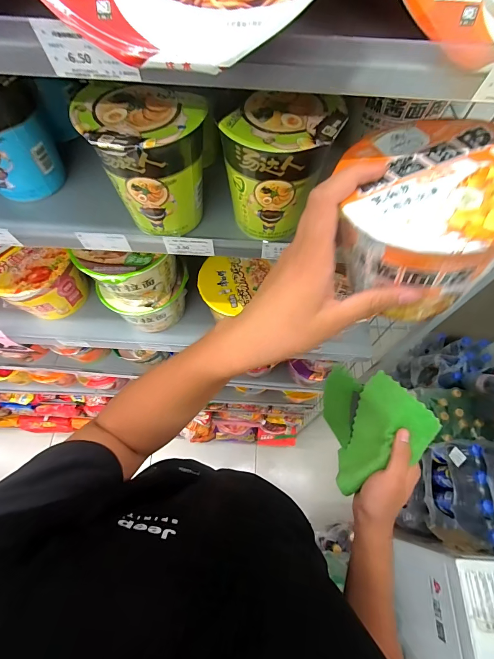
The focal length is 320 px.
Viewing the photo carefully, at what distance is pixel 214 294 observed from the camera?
491 mm

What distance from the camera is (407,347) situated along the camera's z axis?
1.56 metres

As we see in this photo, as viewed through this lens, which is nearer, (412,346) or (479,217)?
(479,217)

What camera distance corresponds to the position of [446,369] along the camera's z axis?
1.30 metres

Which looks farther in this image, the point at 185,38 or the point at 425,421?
the point at 425,421

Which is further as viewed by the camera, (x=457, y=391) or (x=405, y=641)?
(x=457, y=391)

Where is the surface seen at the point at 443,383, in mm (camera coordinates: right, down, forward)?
(832, 228, 1353)

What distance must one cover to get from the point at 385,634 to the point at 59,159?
2.147ft

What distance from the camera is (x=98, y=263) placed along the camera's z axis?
1.346ft

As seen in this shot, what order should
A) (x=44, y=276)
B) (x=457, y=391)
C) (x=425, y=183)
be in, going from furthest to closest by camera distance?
(x=457, y=391), (x=44, y=276), (x=425, y=183)

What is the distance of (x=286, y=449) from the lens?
1.61 metres

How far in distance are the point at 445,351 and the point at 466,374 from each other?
0.531 feet

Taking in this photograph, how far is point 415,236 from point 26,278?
53.5cm

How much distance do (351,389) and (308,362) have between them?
206 mm

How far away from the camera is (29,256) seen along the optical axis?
1.674 feet

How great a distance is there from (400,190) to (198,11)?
0.490 feet

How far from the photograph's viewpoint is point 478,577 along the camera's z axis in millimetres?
687

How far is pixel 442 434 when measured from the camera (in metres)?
1.16

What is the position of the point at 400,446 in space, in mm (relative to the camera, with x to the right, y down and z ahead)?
(186, 141, 386)

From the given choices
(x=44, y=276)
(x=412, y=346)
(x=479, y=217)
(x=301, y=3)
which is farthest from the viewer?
(x=412, y=346)

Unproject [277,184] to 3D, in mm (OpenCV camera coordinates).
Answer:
(26, -124, 273)

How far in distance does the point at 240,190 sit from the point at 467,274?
19.6cm

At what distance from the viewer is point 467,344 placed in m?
1.27
